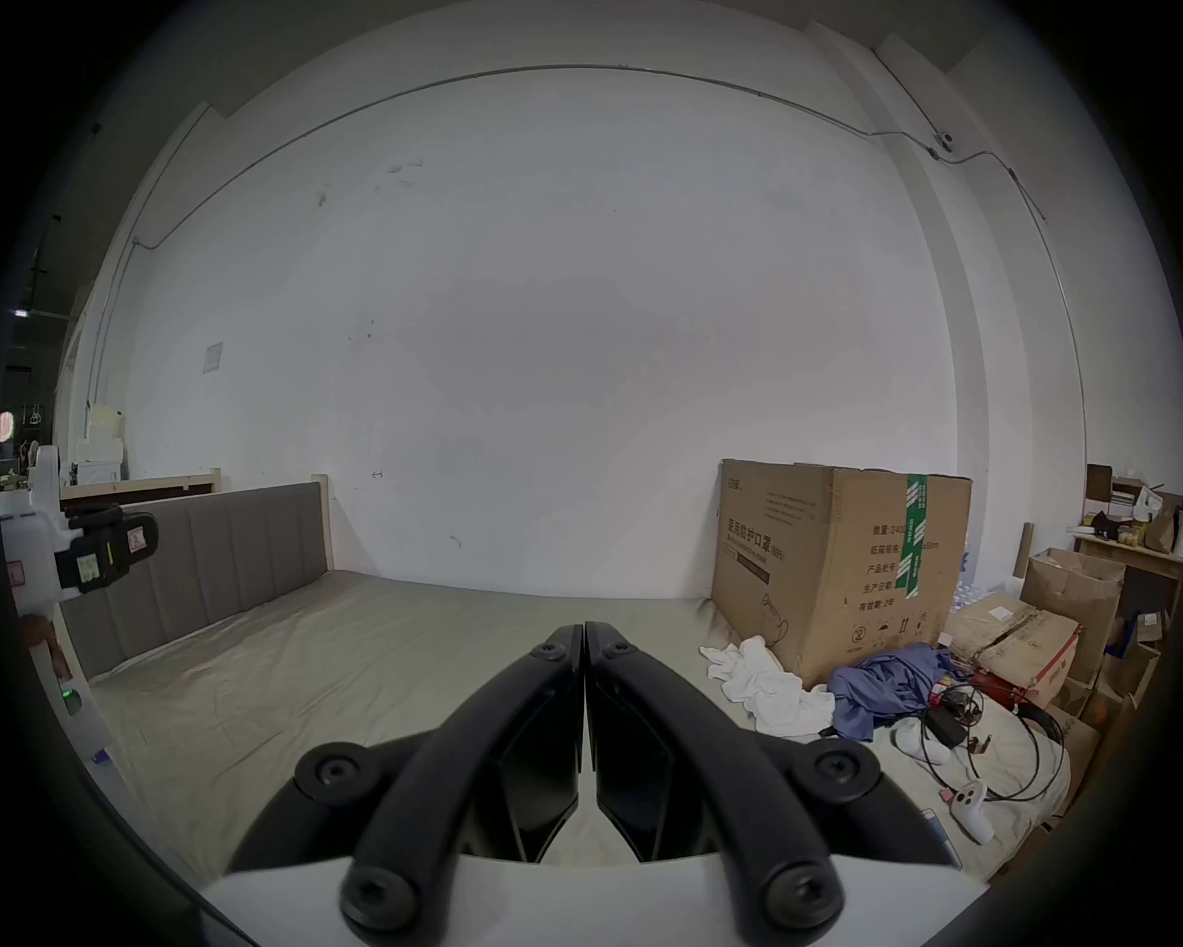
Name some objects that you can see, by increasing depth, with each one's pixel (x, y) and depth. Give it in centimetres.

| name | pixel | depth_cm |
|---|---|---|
| large brown cardboard box | [833, 567] | 55.3 |
| white cloth | [750, 675] | 62.2 |

